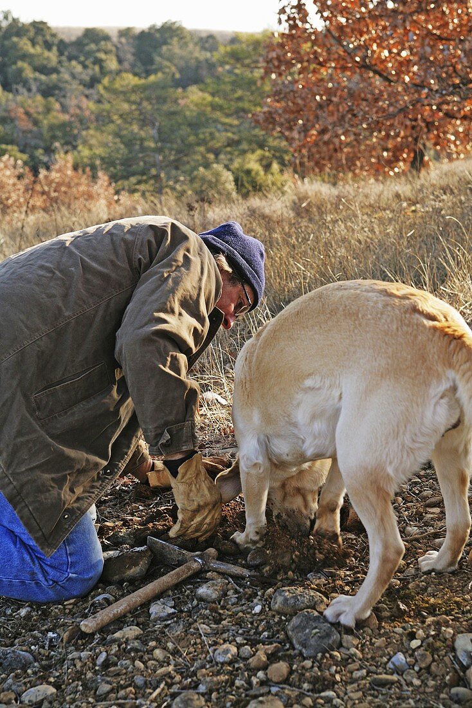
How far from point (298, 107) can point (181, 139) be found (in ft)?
59.4

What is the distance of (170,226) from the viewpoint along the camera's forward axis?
2.82 metres

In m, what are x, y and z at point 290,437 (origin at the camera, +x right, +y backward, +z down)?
(0.23, -2.64, 0.35)

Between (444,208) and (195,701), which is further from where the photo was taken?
(444,208)

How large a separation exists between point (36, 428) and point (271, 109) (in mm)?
9119

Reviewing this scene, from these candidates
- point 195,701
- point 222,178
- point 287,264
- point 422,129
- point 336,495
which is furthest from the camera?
point 222,178

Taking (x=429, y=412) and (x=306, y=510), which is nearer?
(x=429, y=412)

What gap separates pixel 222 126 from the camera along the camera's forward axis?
2702 cm

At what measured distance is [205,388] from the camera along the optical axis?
16.8 feet

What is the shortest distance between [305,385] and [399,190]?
754 cm

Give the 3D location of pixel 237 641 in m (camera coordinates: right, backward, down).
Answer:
(0.01, -2.26, 1.02)

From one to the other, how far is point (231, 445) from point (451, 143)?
8301mm

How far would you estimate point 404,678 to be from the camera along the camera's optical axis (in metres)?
1.98

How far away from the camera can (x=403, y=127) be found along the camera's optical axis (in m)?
9.23

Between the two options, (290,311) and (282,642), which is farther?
(290,311)

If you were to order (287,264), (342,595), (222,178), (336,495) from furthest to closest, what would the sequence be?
(222,178) > (287,264) > (336,495) > (342,595)

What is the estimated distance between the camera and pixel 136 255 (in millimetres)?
2734

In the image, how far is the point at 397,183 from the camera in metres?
10.5

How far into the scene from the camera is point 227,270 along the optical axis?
3.12m

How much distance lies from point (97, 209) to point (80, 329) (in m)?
11.3

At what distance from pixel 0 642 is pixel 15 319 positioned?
4.12 feet

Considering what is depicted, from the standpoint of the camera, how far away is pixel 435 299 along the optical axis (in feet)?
7.92

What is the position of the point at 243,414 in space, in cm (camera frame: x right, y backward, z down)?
(3, -281, 27)
